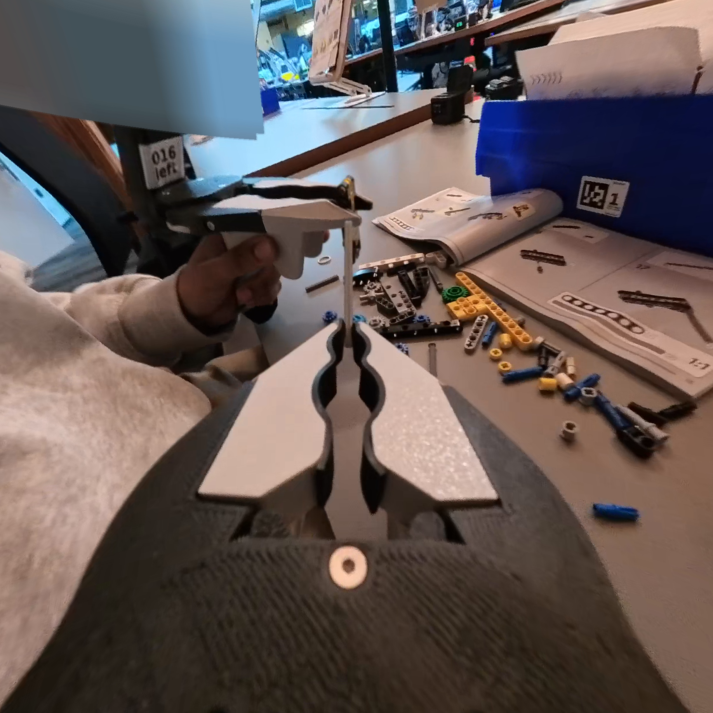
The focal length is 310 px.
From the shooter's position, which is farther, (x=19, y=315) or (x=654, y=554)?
(x=19, y=315)

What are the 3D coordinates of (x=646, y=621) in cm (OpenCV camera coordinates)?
(10.7, 9.8, 12.0)

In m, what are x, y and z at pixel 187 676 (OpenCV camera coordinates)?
(-0.021, 0.040, 0.040)

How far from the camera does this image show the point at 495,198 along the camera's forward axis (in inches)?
14.36

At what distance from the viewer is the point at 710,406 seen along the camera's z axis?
0.545ft

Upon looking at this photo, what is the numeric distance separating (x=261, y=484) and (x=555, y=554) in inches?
2.23

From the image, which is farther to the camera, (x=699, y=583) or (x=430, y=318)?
(x=430, y=318)

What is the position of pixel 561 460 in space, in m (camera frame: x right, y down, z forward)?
(0.106, 0.053, 0.164)

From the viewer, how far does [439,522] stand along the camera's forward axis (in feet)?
0.20

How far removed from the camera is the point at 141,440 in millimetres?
177

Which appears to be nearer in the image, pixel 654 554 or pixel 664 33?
pixel 654 554

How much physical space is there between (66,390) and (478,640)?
20.5 centimetres

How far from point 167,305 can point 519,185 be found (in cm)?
37.8

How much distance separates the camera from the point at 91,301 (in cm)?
26.1

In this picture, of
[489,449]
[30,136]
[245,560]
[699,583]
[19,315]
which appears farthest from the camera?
[30,136]

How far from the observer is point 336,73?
3.346ft

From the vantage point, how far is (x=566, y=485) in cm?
15.6

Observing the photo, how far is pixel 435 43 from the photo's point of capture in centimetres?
208.5

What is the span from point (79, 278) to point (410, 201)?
11.782ft

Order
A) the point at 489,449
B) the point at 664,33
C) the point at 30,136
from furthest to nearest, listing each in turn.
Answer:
the point at 30,136
the point at 664,33
the point at 489,449

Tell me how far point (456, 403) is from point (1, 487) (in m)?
0.17

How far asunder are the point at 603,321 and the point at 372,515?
195 mm

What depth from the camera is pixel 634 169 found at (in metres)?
0.25
